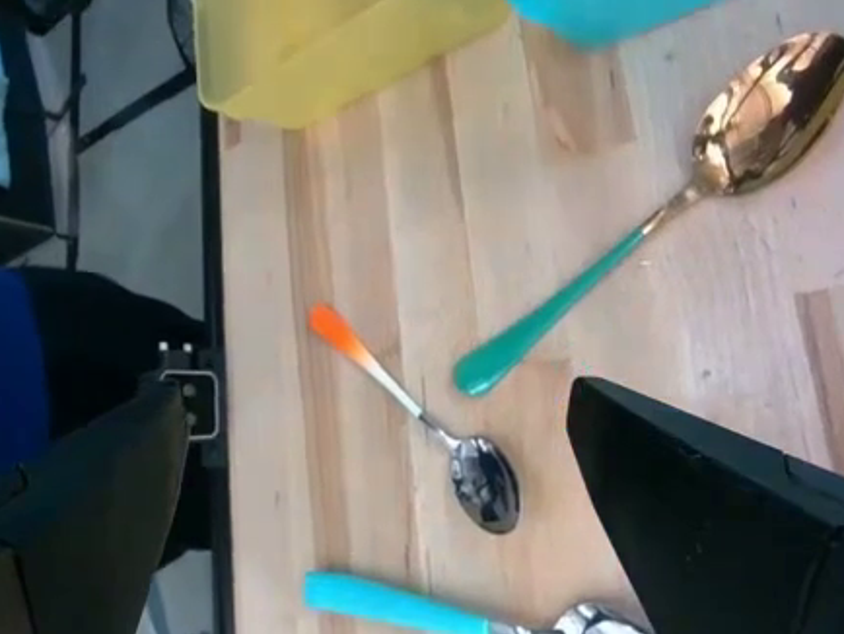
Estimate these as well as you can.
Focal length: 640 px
**Question:** Against the light blue handle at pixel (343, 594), is the teal bin at pixel (597, 2) positioned right or left in this shot? Answer in JSON.
**Answer:** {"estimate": "right"}

**Question:** How should the gold spoon at pixel (767, 117) be displaced, using the camera's left/right, up/down and forward/back directions, so that it sits where the teal bin at pixel (597, 2) is? I need it in millimetres. Count right and up and forward as positive. Answer in JSON.
**Answer:** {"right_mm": -49, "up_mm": 56, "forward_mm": 30}

**Question:** After a forward step of 100 mm, would the gripper's fingertips sit beyond the light blue handle? Answer in JSON.
**Answer:** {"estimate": false}

**Question:** Which is it in the photo: is the light blue handle up or down from the teal bin at pixel (597, 2)? Answer in JSON.
**Answer:** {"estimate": "down"}

